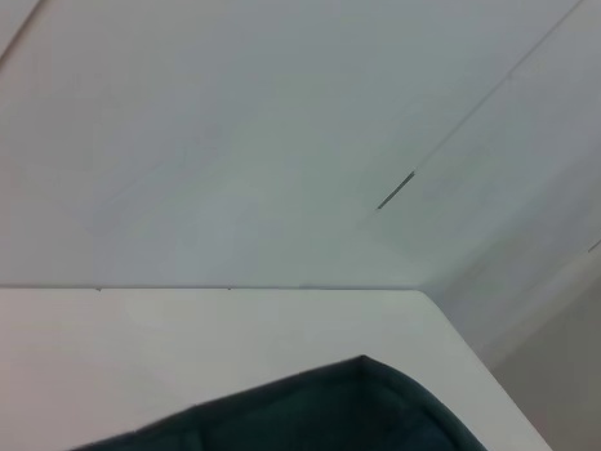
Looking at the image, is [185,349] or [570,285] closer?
[185,349]

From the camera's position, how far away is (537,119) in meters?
0.685

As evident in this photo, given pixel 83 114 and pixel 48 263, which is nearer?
pixel 83 114

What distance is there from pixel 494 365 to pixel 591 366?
0.188 meters

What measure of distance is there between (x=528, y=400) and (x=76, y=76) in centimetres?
141.3

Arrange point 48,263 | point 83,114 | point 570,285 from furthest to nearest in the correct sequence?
point 570,285, point 48,263, point 83,114

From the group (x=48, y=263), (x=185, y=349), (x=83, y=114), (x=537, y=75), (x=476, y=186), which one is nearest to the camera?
(x=83, y=114)

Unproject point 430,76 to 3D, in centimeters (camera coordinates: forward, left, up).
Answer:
(51.9, -8.6, 9.9)

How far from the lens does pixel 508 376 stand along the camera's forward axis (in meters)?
1.596

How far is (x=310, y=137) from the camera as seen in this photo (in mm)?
495

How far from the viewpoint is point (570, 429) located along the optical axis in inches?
60.11

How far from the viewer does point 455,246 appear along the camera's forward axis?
84.3 cm

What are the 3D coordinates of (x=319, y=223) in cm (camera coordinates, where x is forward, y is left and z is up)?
(60.5, -1.4, 0.2)

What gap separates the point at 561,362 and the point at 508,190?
871 millimetres

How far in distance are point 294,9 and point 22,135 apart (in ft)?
0.468

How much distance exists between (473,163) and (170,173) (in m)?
0.326

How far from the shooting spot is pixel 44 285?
46.7 centimetres

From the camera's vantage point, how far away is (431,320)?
0.856m

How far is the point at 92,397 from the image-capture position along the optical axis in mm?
435

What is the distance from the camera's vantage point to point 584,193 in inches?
37.89

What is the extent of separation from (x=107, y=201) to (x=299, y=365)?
0.232 meters

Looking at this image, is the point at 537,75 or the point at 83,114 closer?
the point at 83,114

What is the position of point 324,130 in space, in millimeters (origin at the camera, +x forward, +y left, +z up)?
(499, -15, 61)
